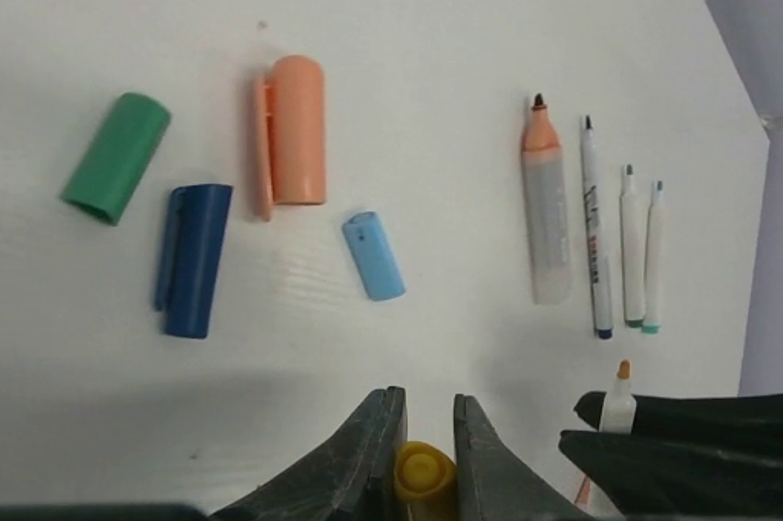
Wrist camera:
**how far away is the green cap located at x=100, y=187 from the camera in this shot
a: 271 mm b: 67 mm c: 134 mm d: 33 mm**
c

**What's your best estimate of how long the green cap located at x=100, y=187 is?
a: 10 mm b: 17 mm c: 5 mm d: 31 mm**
d

